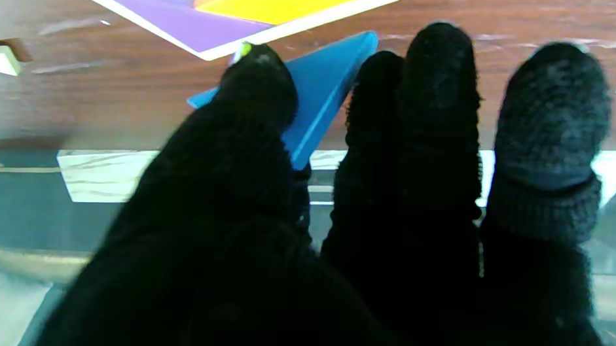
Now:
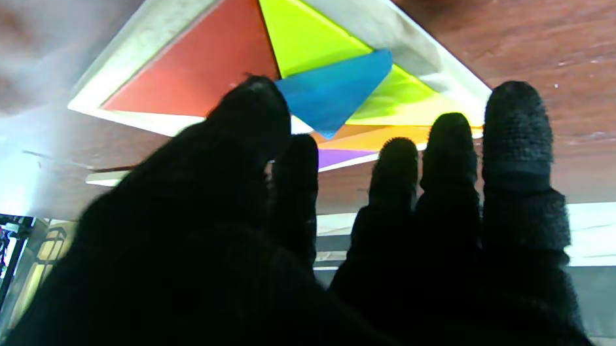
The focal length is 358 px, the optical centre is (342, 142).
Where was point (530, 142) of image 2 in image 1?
moved
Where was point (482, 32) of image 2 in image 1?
out of view
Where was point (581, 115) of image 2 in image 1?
[465, 2]
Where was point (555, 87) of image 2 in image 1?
out of view
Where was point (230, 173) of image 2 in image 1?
on the gripper
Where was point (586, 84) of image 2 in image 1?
out of view
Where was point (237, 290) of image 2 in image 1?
on the gripper
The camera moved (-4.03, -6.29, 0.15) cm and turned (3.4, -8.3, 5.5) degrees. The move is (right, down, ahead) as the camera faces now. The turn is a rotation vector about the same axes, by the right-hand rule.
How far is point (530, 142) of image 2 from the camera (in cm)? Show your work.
In image 1: it moved, so can't triangulate
Estimated depth ~ 9.8 cm
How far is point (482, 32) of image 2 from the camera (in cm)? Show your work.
In image 1: out of view, so can't triangulate
Estimated depth ~ 13.5 cm
